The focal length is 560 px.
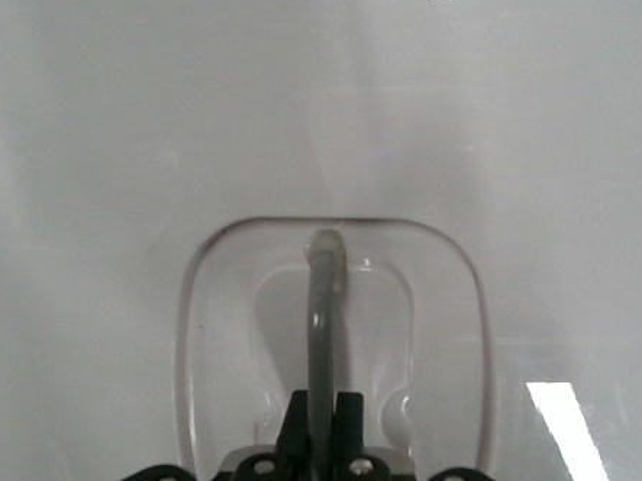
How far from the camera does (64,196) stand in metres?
0.173

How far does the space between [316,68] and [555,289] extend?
9.6 centimetres

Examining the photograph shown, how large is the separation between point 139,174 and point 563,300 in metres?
0.128

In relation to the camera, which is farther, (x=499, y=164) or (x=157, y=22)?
(x=157, y=22)

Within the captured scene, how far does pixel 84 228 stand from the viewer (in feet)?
0.563

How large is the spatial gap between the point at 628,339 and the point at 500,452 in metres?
0.049

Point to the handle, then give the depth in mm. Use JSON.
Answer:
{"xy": [323, 315], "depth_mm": 133}

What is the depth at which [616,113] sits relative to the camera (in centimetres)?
14.3

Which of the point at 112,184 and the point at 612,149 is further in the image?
the point at 112,184

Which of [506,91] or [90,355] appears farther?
[90,355]

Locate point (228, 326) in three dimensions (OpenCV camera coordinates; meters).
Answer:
(-0.027, 0.025, 0.169)

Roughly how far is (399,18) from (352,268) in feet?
0.240

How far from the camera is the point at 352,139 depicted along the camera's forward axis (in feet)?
0.555

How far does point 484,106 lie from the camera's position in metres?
0.148

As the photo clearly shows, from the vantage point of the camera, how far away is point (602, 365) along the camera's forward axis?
0.515ft

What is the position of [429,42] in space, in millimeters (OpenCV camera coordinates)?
(31, -57, 158)

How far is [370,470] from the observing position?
4.57 inches

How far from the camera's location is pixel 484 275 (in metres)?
0.158
